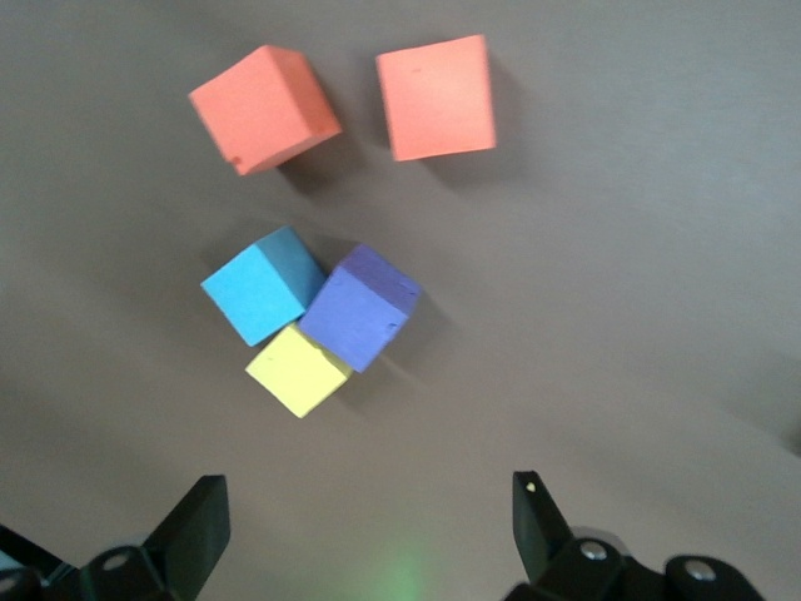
After a quarter turn to the right, which edge would the orange block at (265, 112) be closer to, the top or bottom? top
Which way should the gripper move sideways to bump into the light blue block at (270, 282), right or left, from the camera's view? left
Rotating the image by a half turn, which half holds the orange block at (265, 112), left or right? right
Would the centre of the photo get closer to the light blue block at (270, 282) if the light blue block at (270, 282) were nudged slightly leftward? no
